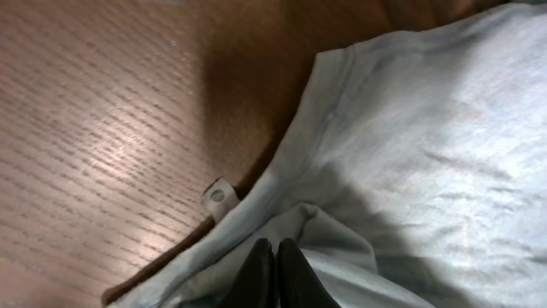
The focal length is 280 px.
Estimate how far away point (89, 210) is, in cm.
12.0
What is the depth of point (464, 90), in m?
0.129
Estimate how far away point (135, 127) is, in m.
0.111
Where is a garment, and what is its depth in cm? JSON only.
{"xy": [399, 186], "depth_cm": 14.3}
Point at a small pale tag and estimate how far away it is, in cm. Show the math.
Position in the image: (219, 199)
Opposite edges: (208, 209), (232, 188)
Size in the image = sqrt((232 - 208)**2 + (209 - 188)**2) = 32 px
Real size ~ 1.6 cm
Distance from the camera = focal length * real size / size in the image = 280 * 1.6 / 32 = 14.0 cm
